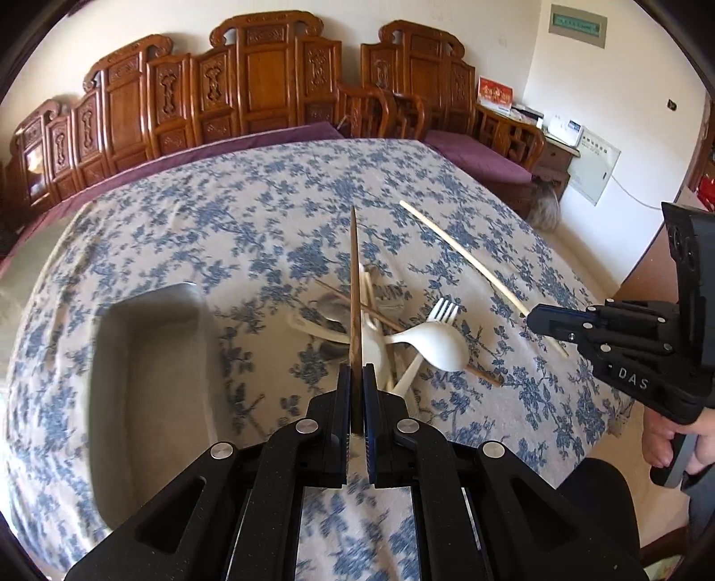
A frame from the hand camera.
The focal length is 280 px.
Say the depth of the spot at (479,408). Roughly is fine. Answer: 22 centimeters
distance from camera to the spot at (206,384)? Roughly is fine. Answer: 16 centimeters
What's the camera depth reading for the spot at (452,88)? Roughly is fine. Answer: 112 centimeters
Tell me if the spot at (281,98) is farther away than the spot at (238,339). Return a boolean. Answer: True
I wonder if the spot at (479,413) is further away from the camera than the spot at (560,261). Return a boolean. Answer: False
